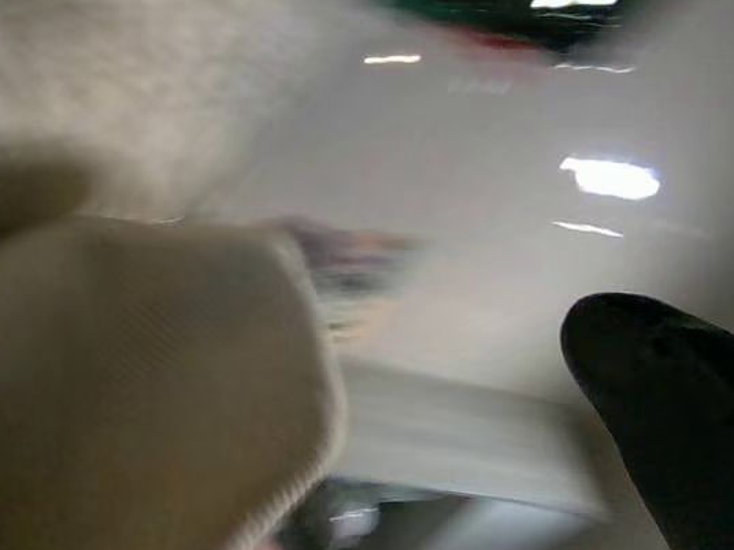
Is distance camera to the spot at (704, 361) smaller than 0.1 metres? Yep.
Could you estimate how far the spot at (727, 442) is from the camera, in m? 0.066 metres.
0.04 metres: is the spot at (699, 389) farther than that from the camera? Yep.
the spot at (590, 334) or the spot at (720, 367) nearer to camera The spot at (720, 367).
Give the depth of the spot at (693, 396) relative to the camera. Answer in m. 0.071 metres.
